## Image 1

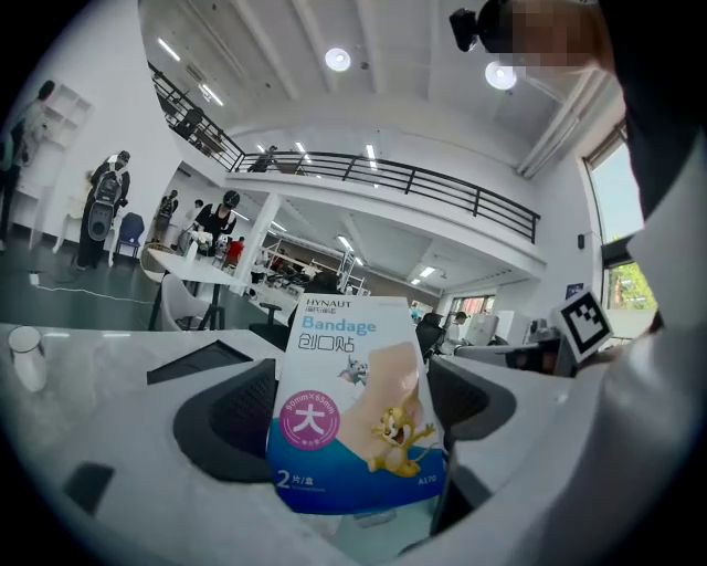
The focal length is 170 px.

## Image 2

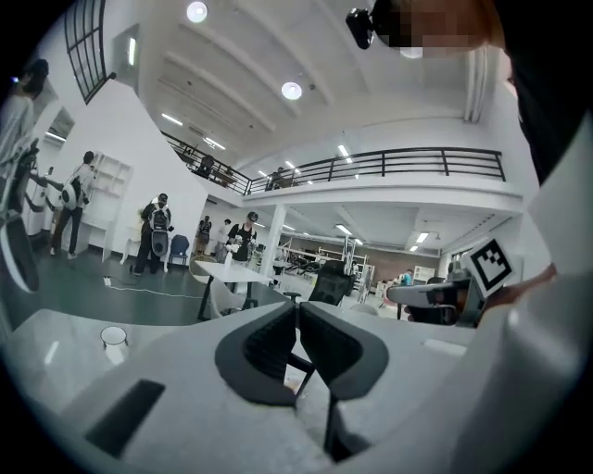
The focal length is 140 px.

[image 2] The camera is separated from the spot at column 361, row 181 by 2.6 meters.
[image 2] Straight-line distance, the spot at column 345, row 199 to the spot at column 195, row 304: 3.3 meters.
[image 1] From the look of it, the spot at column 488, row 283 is 3.8 meters from the camera.
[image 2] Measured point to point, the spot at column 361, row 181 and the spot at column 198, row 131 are 7.8 meters apart.
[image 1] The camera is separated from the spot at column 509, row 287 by 3.0 meters.
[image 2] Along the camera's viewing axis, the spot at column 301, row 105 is 4.4 meters out.
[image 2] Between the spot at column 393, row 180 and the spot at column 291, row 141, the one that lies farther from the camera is the spot at column 291, row 141.
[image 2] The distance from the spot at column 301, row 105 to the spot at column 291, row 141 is 1.6 meters.
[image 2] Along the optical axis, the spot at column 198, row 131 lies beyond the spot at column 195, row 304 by 3.4 meters.
